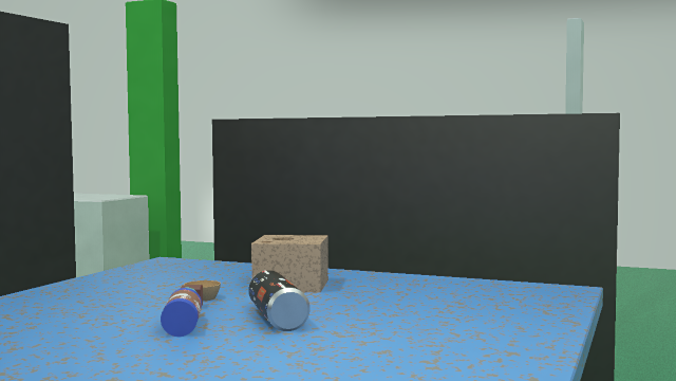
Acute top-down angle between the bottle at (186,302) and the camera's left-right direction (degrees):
84
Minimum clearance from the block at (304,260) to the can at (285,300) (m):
0.098
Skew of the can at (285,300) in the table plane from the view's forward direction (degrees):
17
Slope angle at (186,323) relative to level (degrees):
90
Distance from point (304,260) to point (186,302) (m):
0.277
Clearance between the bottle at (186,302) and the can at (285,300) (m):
0.067
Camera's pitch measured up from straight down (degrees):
86
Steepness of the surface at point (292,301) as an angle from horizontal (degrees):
90
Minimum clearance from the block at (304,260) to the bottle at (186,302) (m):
0.154
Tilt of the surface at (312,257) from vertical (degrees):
0
